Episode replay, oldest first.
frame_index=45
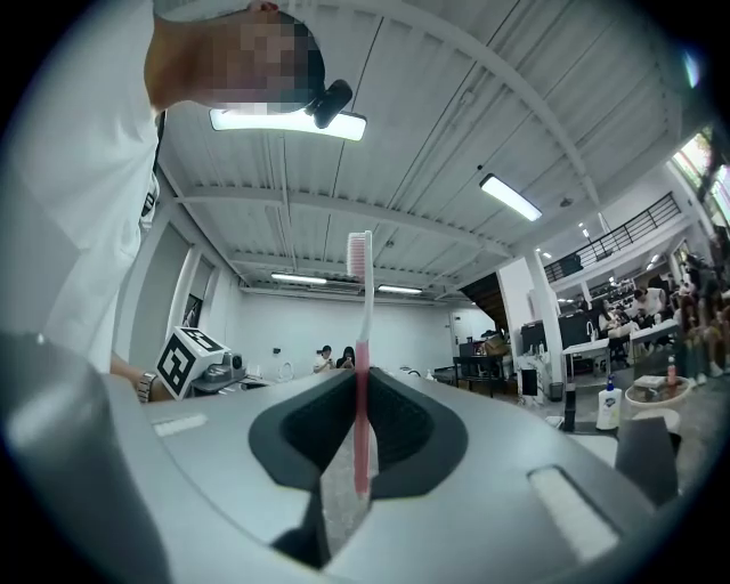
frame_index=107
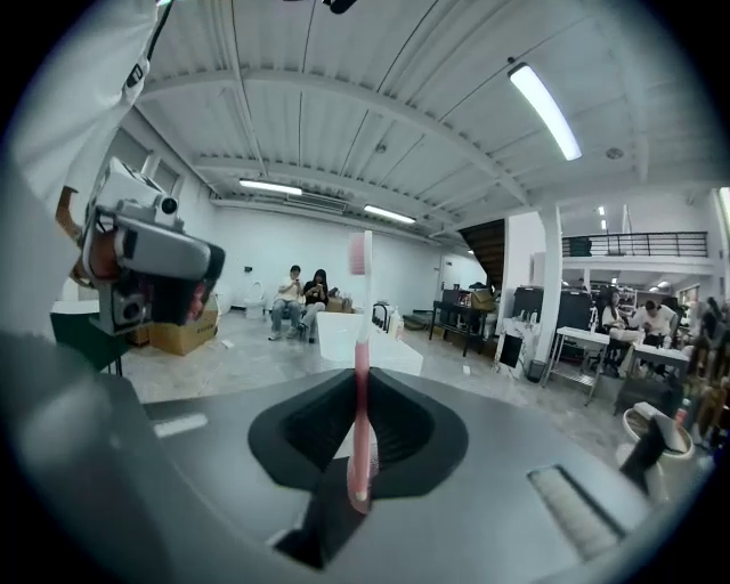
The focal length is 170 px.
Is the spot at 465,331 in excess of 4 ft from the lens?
yes
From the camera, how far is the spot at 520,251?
9.4 ft
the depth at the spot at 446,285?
17.6 ft
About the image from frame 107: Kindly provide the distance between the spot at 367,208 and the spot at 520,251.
11.1 ft
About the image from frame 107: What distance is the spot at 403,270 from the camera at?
16.8 ft
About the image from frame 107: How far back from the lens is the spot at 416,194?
10.4 ft
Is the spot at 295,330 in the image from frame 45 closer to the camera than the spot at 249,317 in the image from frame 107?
no
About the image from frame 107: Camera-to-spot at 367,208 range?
10.9 ft
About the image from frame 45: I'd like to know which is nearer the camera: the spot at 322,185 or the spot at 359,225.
the spot at 322,185
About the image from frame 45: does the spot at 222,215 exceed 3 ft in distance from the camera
yes
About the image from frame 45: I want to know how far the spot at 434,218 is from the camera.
7.8 ft
